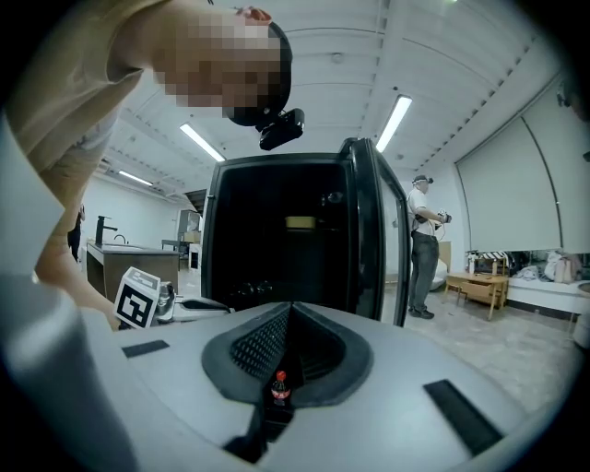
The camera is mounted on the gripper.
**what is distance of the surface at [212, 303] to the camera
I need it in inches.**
9.2 inches

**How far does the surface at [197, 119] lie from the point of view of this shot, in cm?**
170.7 centimeters

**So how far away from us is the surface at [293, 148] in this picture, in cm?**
270.0 centimeters

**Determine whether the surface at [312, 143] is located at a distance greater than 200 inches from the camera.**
no

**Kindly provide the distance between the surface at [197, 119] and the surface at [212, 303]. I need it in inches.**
116.9 inches

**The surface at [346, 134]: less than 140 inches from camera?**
yes

